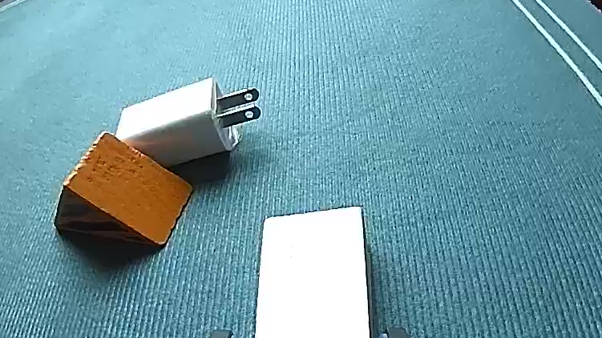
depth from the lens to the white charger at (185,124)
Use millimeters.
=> 181 millimeters.
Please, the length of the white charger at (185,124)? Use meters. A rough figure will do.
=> 0.05 meters.
